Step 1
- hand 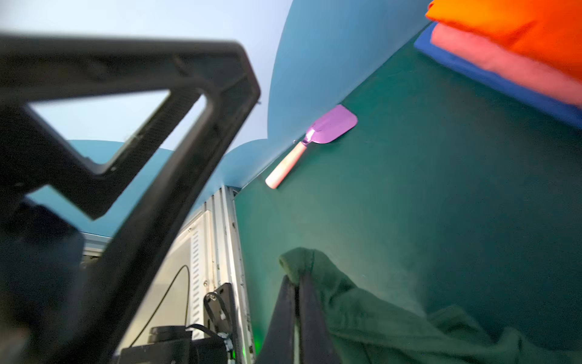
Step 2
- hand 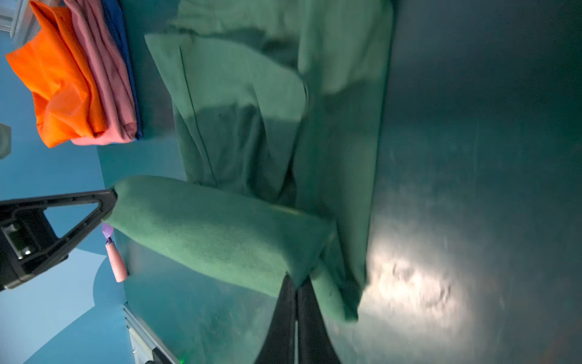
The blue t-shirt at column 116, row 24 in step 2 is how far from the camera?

I'd say 31.9 cm.

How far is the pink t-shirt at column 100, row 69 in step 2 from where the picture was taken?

Estimated at 30.1 cm.

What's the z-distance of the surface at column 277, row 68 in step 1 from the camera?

Somewhere near 34.4 cm.

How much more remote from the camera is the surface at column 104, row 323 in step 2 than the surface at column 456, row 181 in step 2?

About 46.6 cm further away.

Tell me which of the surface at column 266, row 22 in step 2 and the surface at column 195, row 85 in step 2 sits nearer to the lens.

The surface at column 266, row 22 in step 2 is the nearer one.

